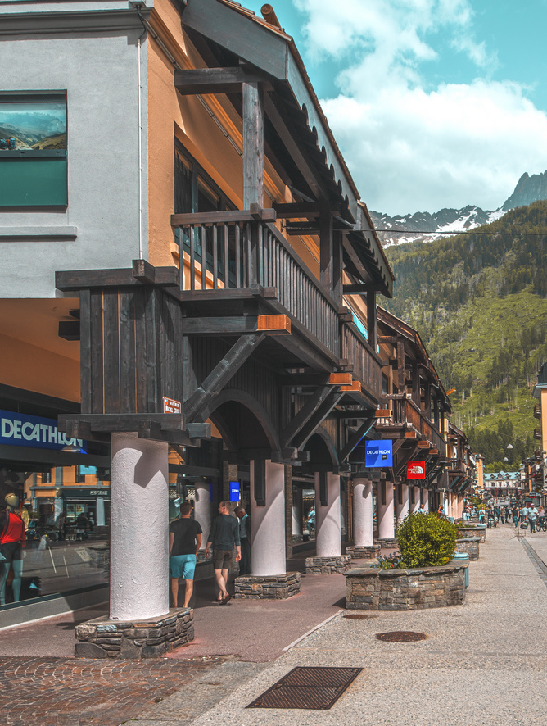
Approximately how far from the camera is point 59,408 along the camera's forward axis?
516 inches

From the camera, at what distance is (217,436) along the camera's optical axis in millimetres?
19236

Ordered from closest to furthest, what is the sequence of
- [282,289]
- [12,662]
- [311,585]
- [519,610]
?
[12,662] < [282,289] < [519,610] < [311,585]

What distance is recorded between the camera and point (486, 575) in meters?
19.7

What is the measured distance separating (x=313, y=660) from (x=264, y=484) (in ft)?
19.5

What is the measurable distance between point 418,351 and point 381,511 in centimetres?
591

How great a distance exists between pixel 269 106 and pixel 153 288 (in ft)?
10.3

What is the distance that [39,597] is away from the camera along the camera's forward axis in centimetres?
1263

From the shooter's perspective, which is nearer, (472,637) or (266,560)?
(472,637)

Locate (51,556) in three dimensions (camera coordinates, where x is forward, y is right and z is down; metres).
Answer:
(13.03, -3.38, 2.94)

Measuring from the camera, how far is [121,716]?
6.68 meters

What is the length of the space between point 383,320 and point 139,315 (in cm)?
1925

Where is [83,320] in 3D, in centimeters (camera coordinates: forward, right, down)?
(949, -210, -47)

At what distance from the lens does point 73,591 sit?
44.9 feet

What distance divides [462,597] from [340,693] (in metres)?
7.32

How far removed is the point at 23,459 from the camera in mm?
12011

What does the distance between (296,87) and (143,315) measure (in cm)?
349

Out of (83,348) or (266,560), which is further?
(266,560)

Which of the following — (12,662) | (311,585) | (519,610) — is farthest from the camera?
(311,585)

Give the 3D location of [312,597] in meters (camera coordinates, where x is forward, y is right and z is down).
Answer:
(14.82, 0.67, 4.07)

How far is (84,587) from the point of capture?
555 inches

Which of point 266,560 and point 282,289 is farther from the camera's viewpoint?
point 266,560

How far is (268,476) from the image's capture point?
1482cm
